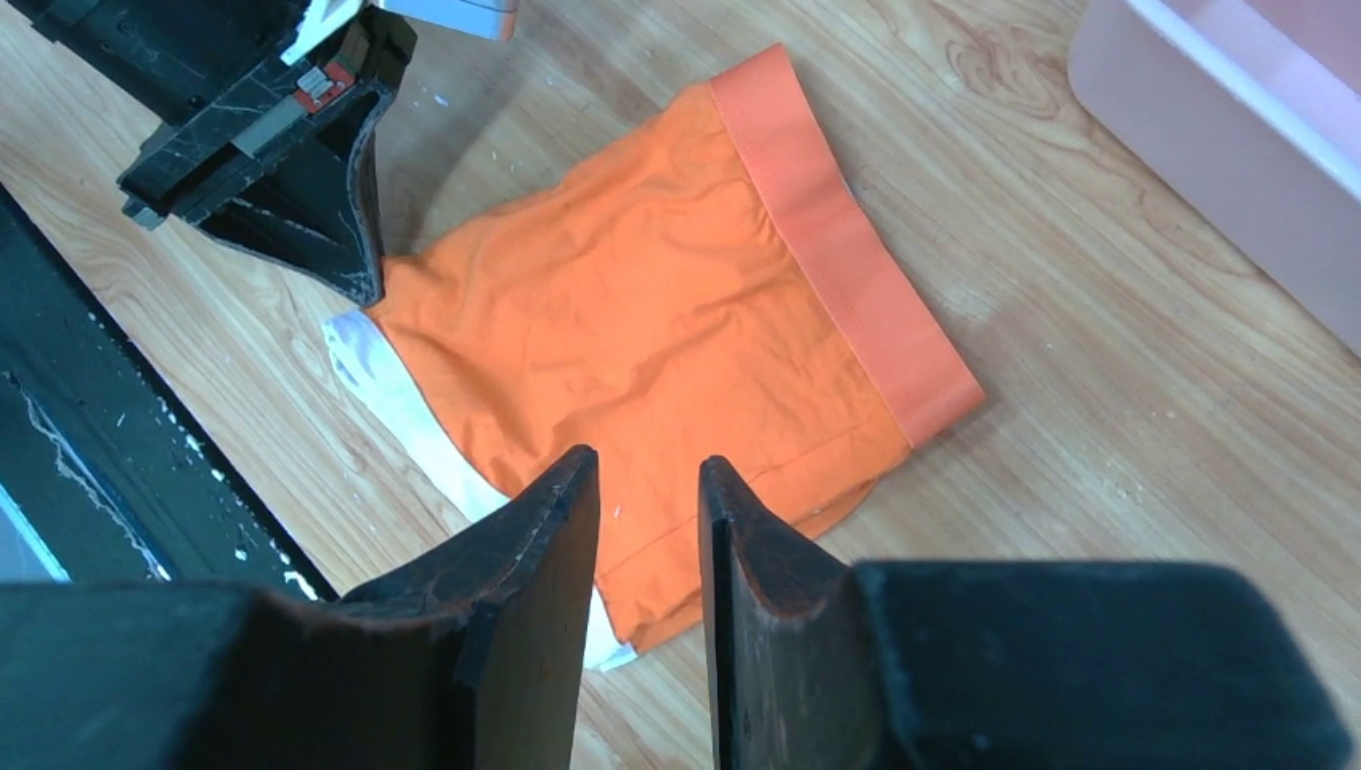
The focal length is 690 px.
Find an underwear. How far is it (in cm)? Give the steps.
Pixel: (668, 313)
Edge pixels: (447, 495), (881, 243)
Apparent size = √((881 − 447)² + (495 − 243)²) = 502 px
Real size ≈ 21.4 cm
Depth = focal length × real size ÷ apparent size = 690 × 21.4 ÷ 502 = 29.4 cm
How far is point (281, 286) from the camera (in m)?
0.340
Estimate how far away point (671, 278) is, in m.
0.276
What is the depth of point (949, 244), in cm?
25.5
